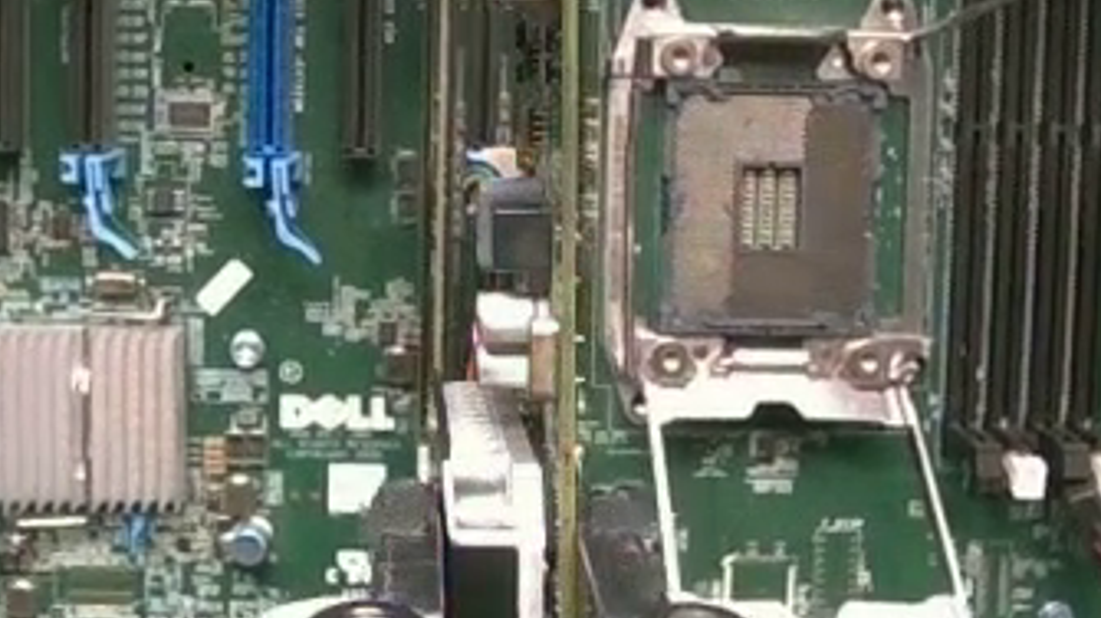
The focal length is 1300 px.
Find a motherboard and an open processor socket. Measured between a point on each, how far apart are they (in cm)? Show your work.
Motherboard: at (205, 24), depth ≈ 29.8 cm
Open processor socket: at (764, 198), depth ≈ 30.2 cm
Difference across the image ≈ 13.6 cm
Depth difference = 30.2 - 29.8 = 0.4 cm
Distance = sqrt(difference across the image^2 + depth difference^2) = sqrt(13.6^2 + 0.4^2) = 13.6 cm
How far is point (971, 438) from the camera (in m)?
0.296
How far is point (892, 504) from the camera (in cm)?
30.8
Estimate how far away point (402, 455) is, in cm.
30.5
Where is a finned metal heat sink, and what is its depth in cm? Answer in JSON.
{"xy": [83, 412], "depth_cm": 29.4}
